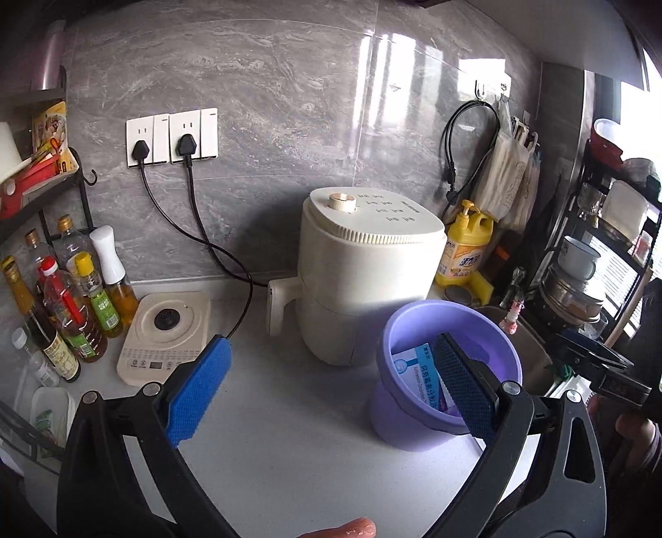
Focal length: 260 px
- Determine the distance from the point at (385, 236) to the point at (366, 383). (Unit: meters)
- It comes to 0.259 m.
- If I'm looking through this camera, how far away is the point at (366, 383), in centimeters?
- Depth: 39.9 cm.
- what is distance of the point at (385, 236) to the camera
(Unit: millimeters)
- Roughly 291 mm from the viewpoint.
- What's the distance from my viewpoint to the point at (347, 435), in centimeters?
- It's roughly 31.5 cm from the lens.
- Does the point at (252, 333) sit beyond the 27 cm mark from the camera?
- Yes
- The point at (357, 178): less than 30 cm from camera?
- No
